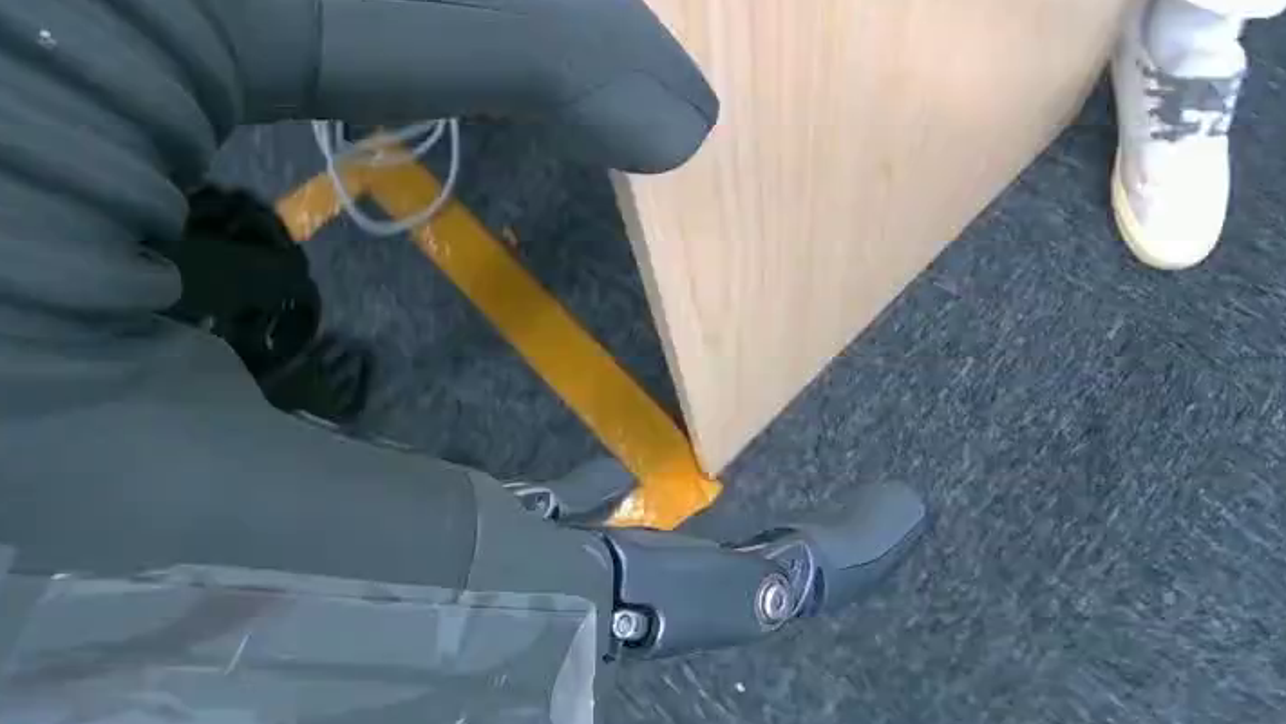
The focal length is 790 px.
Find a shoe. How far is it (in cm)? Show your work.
Location: (1171, 176)
Edge pixels: (1153, 265), (1179, 61)
Size in the image = sqrt((1179 - 1153)^2 + (265 - 61)^2) = 206 px
True size ≈ 20.0 cm
Depth = focal length * true size / size in the image = 790 * 20.0 / 206 = 76.7 cm
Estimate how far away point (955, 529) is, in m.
0.694
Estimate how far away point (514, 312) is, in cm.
82.9
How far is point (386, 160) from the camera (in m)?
0.915
